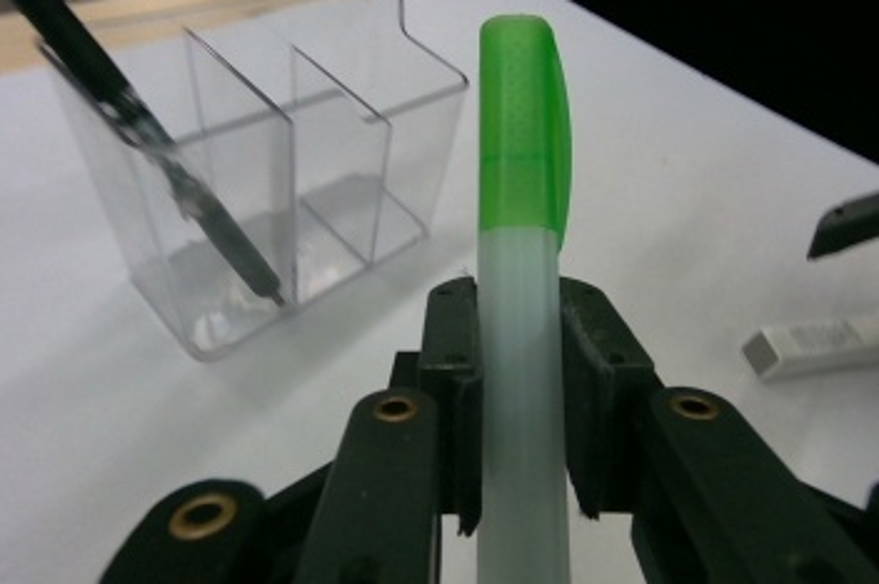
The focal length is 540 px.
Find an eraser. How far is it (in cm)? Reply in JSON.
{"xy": [832, 343], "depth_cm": 25.7}
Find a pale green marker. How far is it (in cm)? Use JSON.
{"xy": [523, 540], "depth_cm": 8.4}
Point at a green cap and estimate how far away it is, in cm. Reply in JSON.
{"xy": [523, 170], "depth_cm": 10.7}
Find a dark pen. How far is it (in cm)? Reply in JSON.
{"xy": [46, 11], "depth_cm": 14.3}
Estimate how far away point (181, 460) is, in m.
0.182
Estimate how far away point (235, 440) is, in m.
0.191
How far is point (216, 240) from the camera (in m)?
0.168
